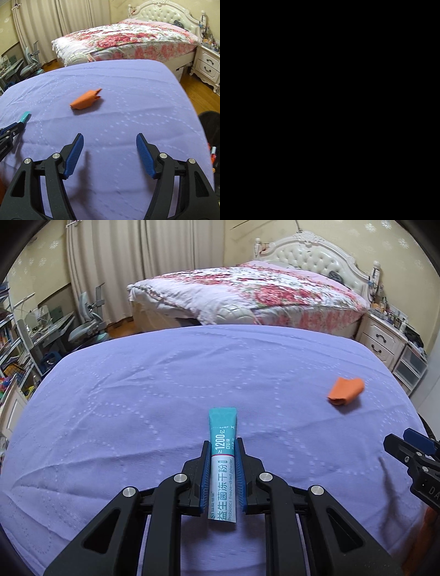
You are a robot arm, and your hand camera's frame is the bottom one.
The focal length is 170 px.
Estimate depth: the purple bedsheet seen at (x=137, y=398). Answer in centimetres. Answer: Approximately 16.8 cm.
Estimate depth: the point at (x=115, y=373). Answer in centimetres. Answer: Approximately 20.3 cm.
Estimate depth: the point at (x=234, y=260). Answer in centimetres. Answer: Approximately 218.7 cm.
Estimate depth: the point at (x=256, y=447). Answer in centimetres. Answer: Approximately 13.1 cm.
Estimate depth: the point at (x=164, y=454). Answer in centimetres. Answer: Approximately 12.6 cm.
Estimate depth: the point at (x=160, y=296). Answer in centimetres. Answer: Approximately 59.3 cm.
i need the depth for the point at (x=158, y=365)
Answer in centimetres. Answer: Approximately 20.6 cm.
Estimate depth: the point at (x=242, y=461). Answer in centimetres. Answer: Approximately 9.0 cm.
